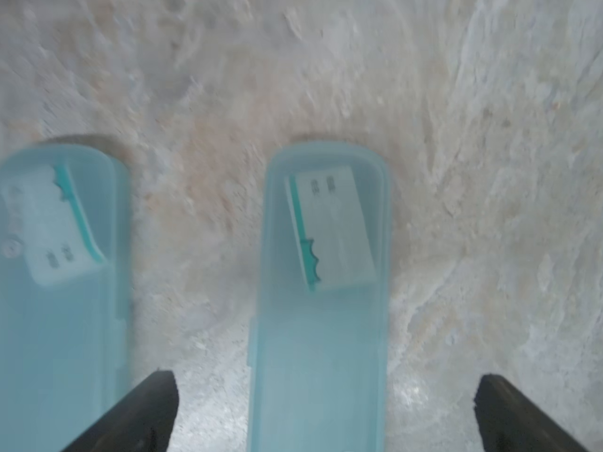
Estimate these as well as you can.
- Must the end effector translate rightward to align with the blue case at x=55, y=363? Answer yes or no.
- No.
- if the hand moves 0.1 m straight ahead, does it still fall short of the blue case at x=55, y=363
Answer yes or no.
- No.
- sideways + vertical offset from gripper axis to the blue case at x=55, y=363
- 0.169 m left and 0.082 m down.
